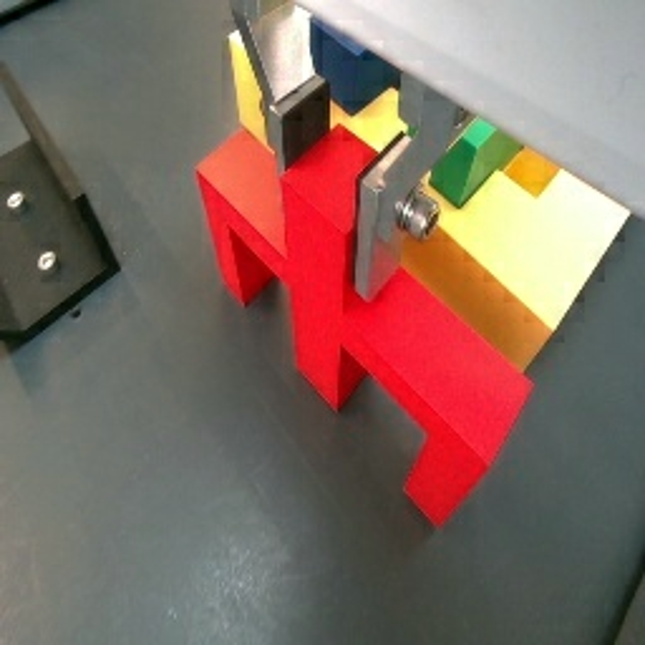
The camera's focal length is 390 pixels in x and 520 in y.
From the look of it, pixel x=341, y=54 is 0.21 metres from the camera.
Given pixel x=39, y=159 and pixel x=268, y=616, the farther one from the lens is pixel x=39, y=159.
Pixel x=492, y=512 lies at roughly 0.19 metres from the camera.
